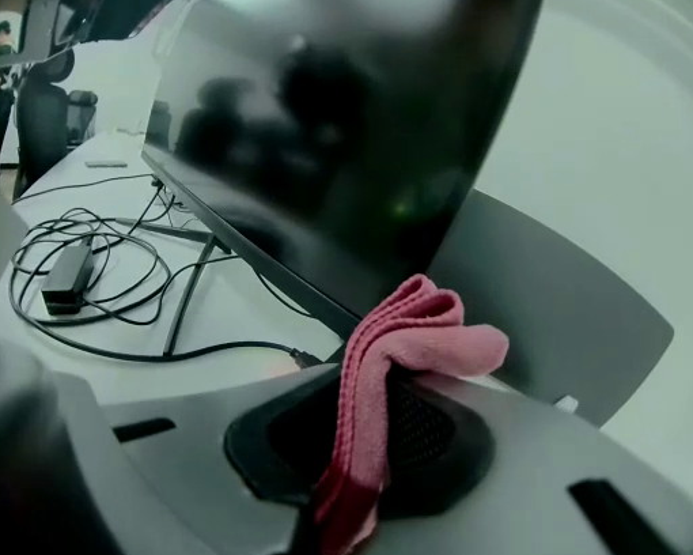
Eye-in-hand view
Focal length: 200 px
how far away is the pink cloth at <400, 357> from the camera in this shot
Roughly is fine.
That's 87 mm.
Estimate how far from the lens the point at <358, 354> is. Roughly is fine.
Somewhere near 98 mm.
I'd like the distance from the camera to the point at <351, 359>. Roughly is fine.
It's roughly 99 mm from the lens.
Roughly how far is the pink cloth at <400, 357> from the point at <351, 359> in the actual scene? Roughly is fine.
The distance is about 25 mm.
